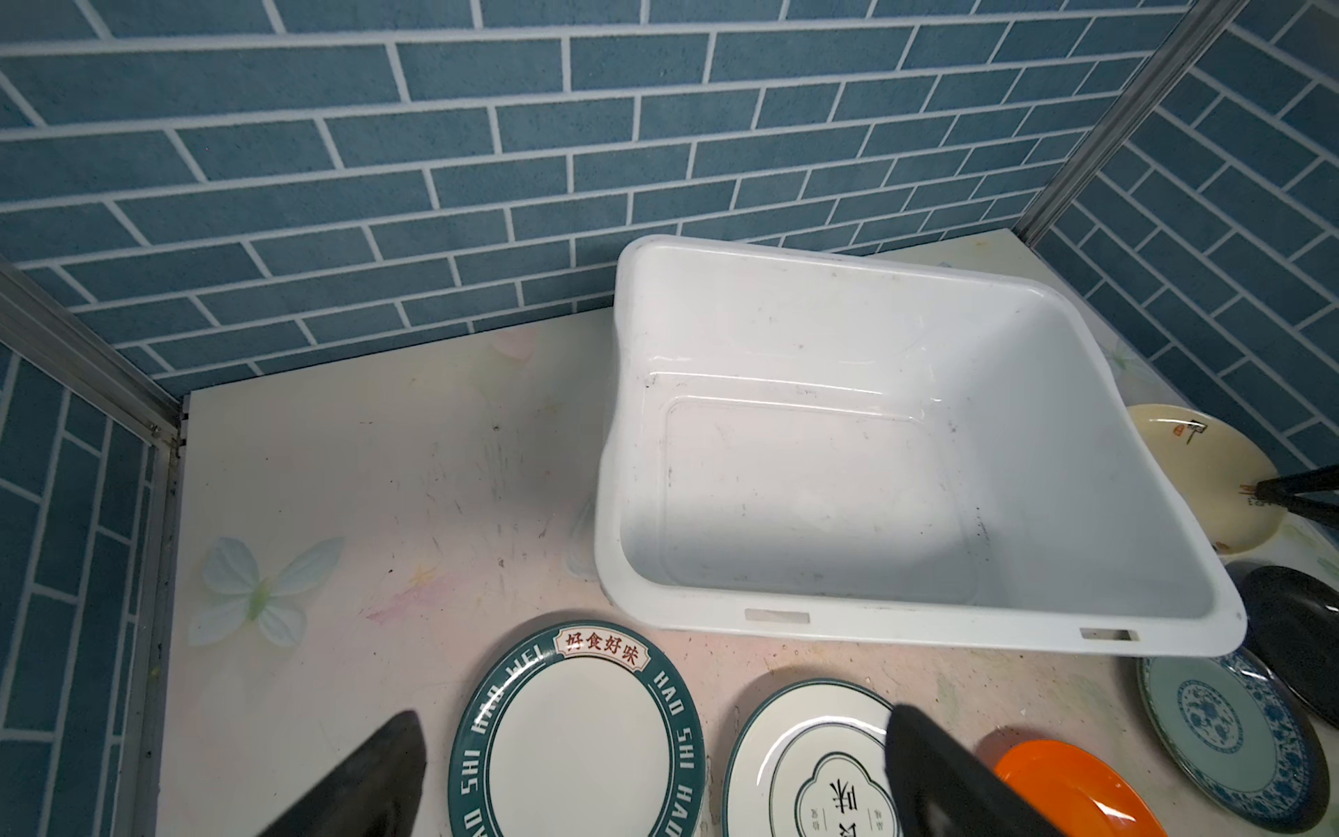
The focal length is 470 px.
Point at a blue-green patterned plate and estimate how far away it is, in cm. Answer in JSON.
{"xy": [1201, 710], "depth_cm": 41.7}
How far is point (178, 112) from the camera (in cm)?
31.4
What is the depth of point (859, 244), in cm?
67.8
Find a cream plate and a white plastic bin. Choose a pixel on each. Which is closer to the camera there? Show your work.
Cream plate: pixel (579, 736), depth ≈ 35.2 cm
White plastic bin: pixel (876, 466), depth ≈ 49.9 cm
Comparison: 35.2 < 49.9
Answer: cream plate
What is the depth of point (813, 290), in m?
0.448
